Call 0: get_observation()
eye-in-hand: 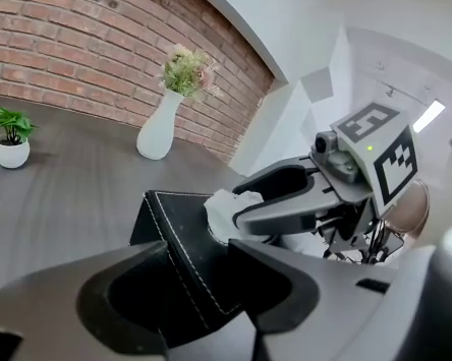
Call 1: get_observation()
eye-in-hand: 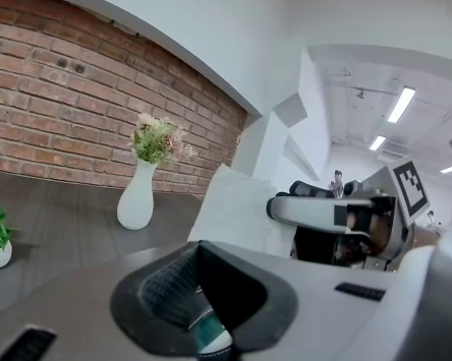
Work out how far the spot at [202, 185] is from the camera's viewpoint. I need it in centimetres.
102.3

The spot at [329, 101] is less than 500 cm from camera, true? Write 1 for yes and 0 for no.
1

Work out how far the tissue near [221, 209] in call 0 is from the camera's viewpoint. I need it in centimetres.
14.6

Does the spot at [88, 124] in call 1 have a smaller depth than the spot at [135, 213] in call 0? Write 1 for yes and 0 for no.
0

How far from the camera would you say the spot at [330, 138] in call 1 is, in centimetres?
469.7

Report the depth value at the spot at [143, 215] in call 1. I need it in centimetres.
39.2

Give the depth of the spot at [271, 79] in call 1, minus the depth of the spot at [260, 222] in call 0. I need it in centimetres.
87.9

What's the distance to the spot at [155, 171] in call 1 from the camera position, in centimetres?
71.3

